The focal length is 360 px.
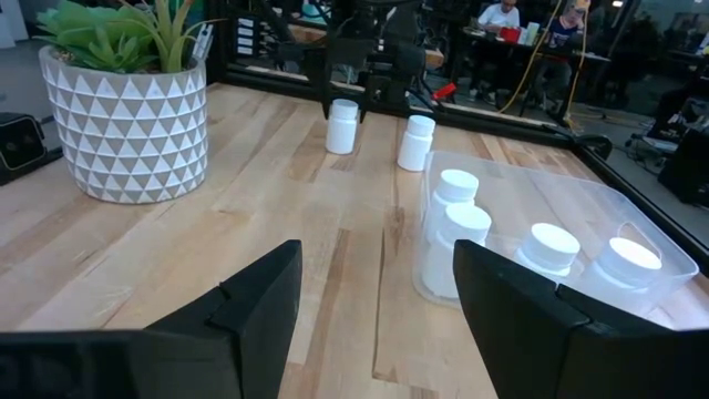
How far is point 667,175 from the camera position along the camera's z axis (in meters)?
2.979

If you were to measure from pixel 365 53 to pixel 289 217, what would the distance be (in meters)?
0.202

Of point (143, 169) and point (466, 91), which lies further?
point (466, 91)

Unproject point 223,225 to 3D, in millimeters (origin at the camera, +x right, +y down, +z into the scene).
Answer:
(-124, 27, 343)

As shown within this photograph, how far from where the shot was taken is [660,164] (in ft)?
10.825

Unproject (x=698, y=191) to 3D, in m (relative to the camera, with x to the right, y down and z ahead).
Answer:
(2.651, -0.043, 2.729)

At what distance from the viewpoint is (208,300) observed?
0.068 meters

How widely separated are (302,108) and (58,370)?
0.690 m

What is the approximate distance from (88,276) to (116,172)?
10.3cm

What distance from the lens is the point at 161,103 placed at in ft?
1.013

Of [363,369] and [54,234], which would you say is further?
[54,234]

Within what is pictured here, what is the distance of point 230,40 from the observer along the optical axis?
0.741 meters

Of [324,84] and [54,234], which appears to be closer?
[54,234]

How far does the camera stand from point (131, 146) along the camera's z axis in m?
0.315

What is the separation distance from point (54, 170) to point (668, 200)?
12.112ft

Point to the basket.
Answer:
(576, 211)

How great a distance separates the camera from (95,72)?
0.914 ft

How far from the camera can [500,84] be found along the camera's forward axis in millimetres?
3763
